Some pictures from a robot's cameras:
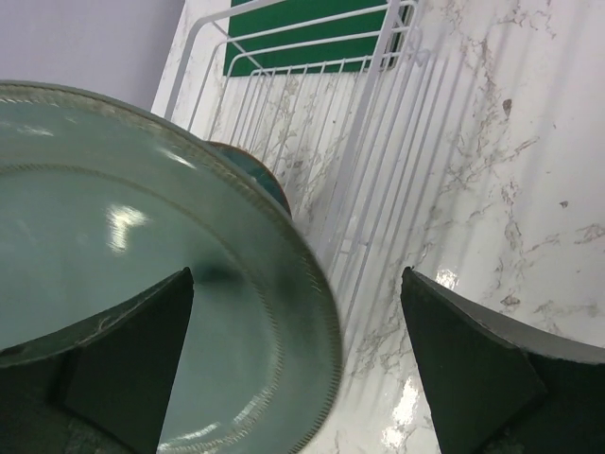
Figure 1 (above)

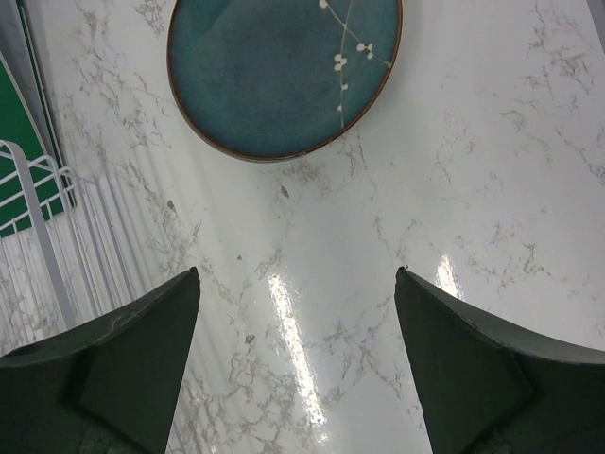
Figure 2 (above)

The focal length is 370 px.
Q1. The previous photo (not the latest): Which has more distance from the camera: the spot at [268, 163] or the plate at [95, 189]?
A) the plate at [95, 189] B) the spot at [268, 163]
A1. B

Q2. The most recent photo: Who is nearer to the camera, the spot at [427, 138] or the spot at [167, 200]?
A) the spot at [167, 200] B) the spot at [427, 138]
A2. B

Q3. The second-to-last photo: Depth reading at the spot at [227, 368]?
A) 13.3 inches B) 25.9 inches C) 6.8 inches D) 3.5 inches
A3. C

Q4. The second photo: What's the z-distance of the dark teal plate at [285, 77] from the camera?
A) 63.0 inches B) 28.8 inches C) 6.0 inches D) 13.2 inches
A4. D

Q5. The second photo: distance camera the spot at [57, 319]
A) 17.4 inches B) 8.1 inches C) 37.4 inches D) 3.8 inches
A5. A

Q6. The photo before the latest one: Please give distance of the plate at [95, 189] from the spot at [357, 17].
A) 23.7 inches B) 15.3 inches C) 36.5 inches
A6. B

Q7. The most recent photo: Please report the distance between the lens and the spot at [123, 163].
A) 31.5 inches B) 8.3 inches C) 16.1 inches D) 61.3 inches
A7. C

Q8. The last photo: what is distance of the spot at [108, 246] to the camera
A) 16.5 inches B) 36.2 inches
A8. A

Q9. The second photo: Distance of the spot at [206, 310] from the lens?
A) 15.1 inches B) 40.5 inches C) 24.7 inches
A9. A

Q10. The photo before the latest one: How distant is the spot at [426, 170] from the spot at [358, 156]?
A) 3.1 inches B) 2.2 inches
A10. A

